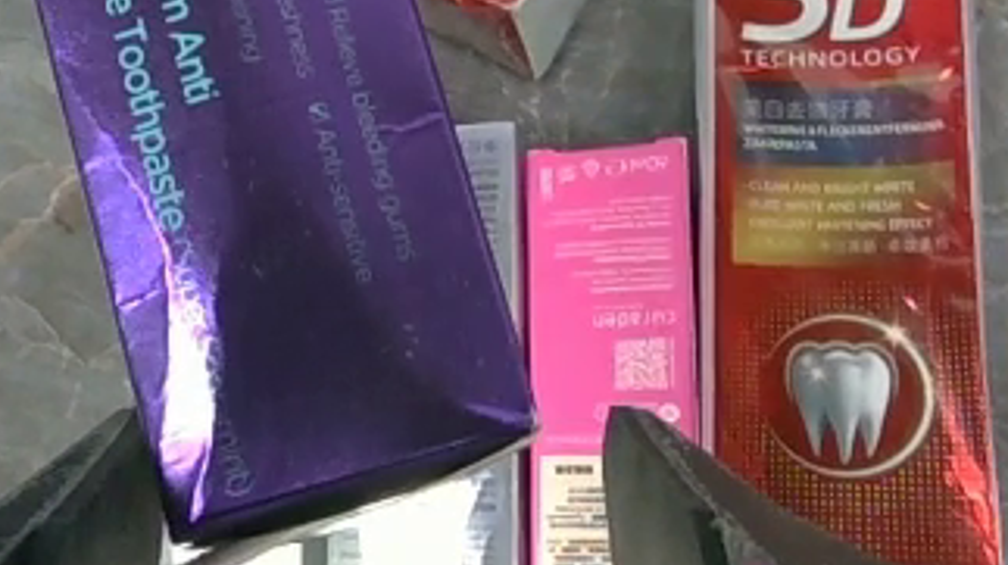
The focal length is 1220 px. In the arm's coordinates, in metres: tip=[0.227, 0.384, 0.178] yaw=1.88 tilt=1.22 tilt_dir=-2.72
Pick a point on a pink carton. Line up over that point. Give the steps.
Pink carton: at (610, 298)
Going straight down, the gripper lands at: (384, 441)
Gap right in the picture ≈ 0.015 m
Gap up in the picture ≈ 0.056 m
Picture right, in the arm's axes = (cos(yaw), sin(yaw)) = (cos(1.88), sin(1.88)) = (-0.304, 0.953)
Picture up, in the arm's axes = (-sin(yaw), cos(yaw)) = (-0.953, -0.304)
Move = gap right × picture right + gap up × picture up = 0.015 × (-0.304, 0.953) + 0.056 × (-0.953, -0.304) = (-0.058, -0.003) m
New position = tip + move = (0.227, 0.384) + (-0.058, -0.003) = (0.169, 0.381) m
Distance to move = √((-0.058)² + (-0.003)²) = 0.058 m
Lined up before moving (within 0.02 m)? 0.058 ≥ 0.02, so no
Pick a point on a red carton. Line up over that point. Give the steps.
Red carton: at (837, 254)
Going straight down, the gripper lands at: (384, 441)
Gap right in the picture ≈ 0.065 m
Gap up in the picture ≈ 0.060 m
Picture right, in the arm's axes = (cos(yaw), sin(yaw)) = (cos(1.88), sin(1.88)) = (-0.304, 0.953)
Picture up, in the arm's axes = (-sin(yaw), cos(yaw)) = (-0.953, -0.304)
Move = gap right × picture right + gap up × picture up = 0.065 × (-0.304, 0.953) + 0.060 × (-0.953, -0.304) = (-0.077, 0.044) m
New position = tip + move = (0.227, 0.384) + (-0.077, 0.044) = (0.150, 0.428) m
Distance to move = √((-0.077)² + 0.044²) = 0.089 m
Lined up before moving (within 0.02 m)? 0.089 ≥ 0.02, so no
